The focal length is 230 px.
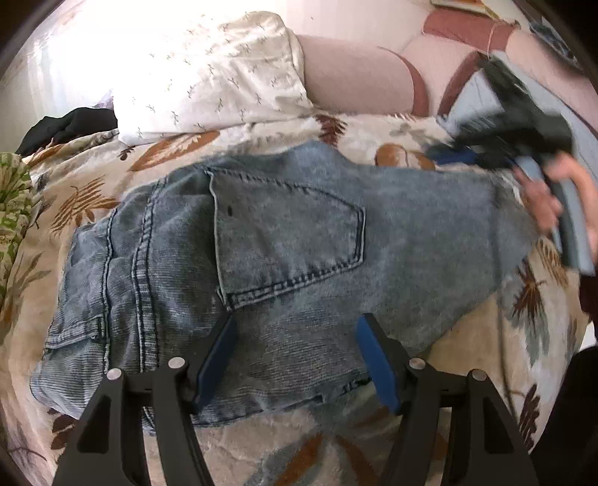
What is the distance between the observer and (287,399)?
0.093 metres

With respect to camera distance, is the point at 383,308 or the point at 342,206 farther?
the point at 342,206

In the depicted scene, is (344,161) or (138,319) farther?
(344,161)

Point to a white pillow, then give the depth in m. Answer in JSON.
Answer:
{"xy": [209, 74], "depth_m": 0.272}

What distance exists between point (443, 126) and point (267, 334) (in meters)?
0.721

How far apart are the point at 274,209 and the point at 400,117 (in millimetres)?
546

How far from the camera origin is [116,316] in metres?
0.088

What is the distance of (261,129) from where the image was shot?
343 millimetres

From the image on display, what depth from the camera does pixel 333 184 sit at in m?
0.204

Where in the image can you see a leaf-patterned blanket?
(262, 134)

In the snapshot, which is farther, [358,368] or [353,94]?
[353,94]

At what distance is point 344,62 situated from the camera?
394mm

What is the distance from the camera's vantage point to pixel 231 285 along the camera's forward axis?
0.120 metres

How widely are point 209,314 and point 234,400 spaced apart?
45 millimetres

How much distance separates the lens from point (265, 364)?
101mm

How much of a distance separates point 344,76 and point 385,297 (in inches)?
20.89

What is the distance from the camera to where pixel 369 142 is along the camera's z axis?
33.0 cm

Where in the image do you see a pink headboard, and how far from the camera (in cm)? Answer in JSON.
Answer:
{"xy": [355, 71], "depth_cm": 40.9}

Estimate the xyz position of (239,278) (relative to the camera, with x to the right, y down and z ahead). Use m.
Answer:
(-0.030, 0.012, 0.123)

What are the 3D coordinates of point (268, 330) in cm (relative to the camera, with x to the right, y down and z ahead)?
(-1.4, 3.8, 11.5)
